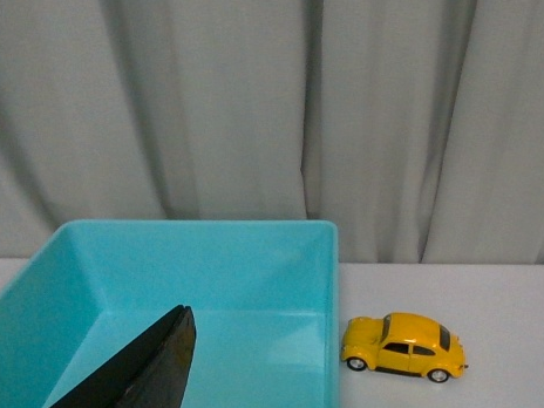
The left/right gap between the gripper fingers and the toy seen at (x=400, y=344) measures 5 centimeters right.
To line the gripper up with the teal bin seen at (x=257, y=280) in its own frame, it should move 8 centimeters left and 21 centimeters down.
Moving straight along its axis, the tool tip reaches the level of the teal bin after 27 centimeters.
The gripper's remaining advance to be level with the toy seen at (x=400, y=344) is 20 centimeters.
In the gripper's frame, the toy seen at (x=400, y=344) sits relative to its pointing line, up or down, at 22 centimeters down.
